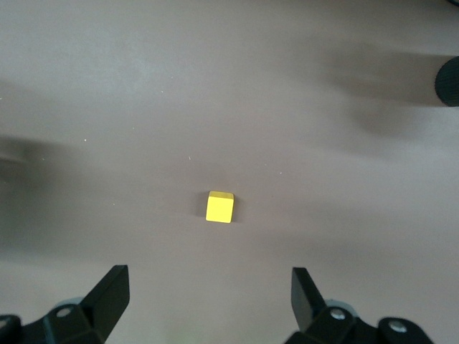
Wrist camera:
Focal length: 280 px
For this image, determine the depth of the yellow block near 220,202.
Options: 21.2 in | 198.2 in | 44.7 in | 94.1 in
21.2 in
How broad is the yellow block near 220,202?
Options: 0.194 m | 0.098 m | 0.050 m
0.050 m
